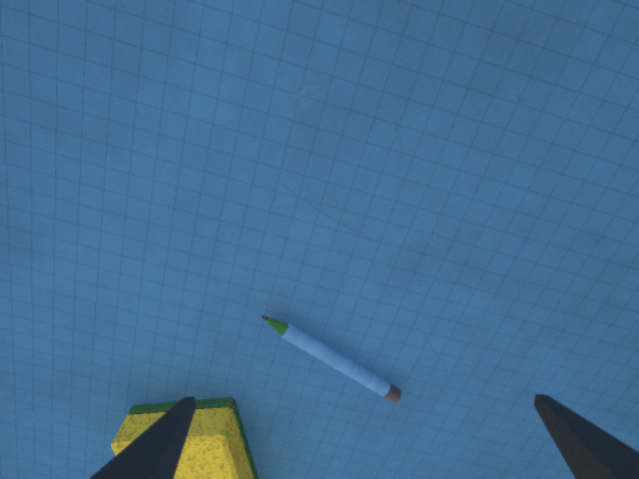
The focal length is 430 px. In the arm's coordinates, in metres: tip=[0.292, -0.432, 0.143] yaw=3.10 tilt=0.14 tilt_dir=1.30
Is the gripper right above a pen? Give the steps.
Pen: at (335, 359)
Spot straight below the gripper: (354, 278)
Error right in the picture: about -0.008 m
Error up in the picture: about -0.044 m
Picture right, in the arm's axes = (cos(yaw), sin(yaw)) = (cos(3.10), sin(3.10)) = (-0.999, 0.042)
Picture up, in the arm's axes = (-sin(yaw), cos(yaw)) = (-0.042, -0.999)
Move = error right * picture right + error up * picture up = -0.008 * (-0.999, 0.042) + (-0.044) * (-0.042, -0.999) = (0.010, 0.044) m
New position = tip + move = (0.292, -0.432) + (0.010, 0.044) = (0.302, -0.388) m
Length of the move = sqrt(0.010^2 + 0.044^2) = 0.045 m
Lined up (within 0.02 m)? 0.045 >= 0.02, so no
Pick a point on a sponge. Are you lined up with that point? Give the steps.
Sponge: at (206, 440)
Spot straight below the gripper: (354, 278)
Error right in the picture: about -0.073 m
Error up in the picture: about -0.080 m
Picture right, in the arm's axes = (cos(yaw), sin(yaw)) = (cos(3.10), sin(3.10)) = (-0.999, 0.042)
Picture up, in the arm's axes = (-sin(yaw), cos(yaw)) = (-0.042, -0.999)
Move = error right * picture right + error up * picture up = -0.073 * (-0.999, 0.042) + (-0.080) * (-0.042, -0.999) = (0.076, 0.077) m
New position = tip + move = (0.292, -0.432) + (0.076, 0.077) = (0.368, -0.355) m
Length of the move = sqrt(0.076^2 + 0.077^2) = 0.108 m
Lined up (within 0.02 m)? 0.108 >= 0.02, so no
